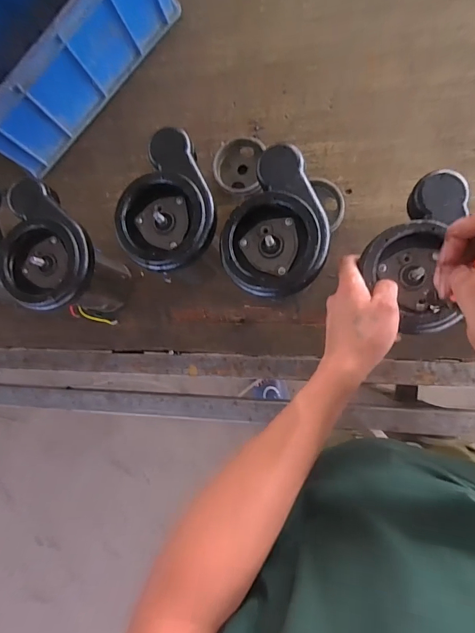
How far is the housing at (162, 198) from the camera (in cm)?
46.1
